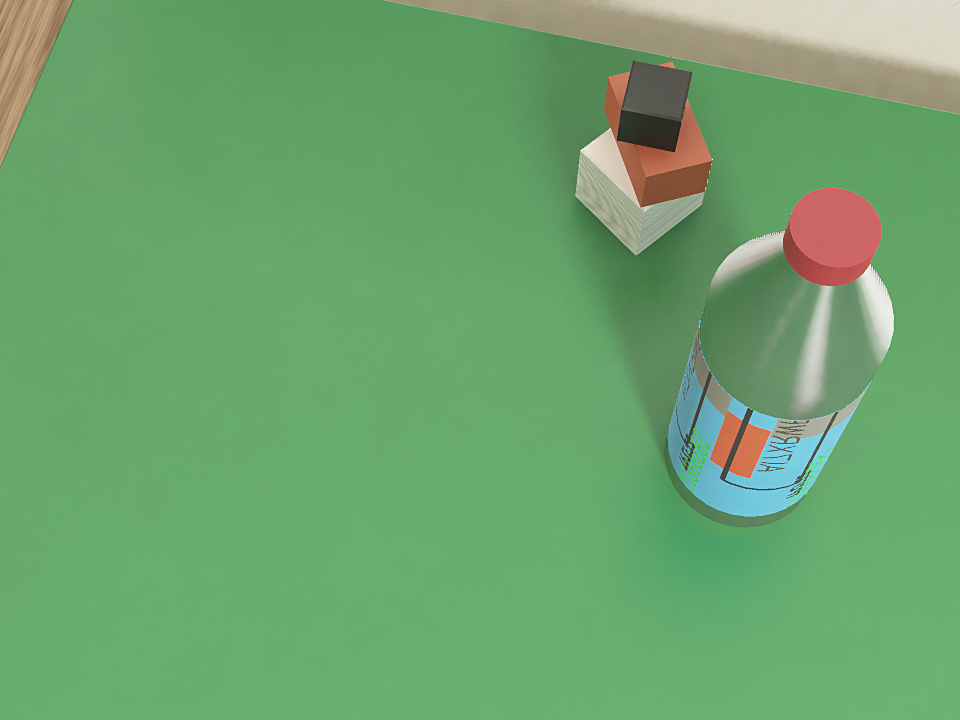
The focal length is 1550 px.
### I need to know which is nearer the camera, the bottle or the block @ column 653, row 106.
The bottle

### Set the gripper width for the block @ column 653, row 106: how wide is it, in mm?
Approx. 25 mm

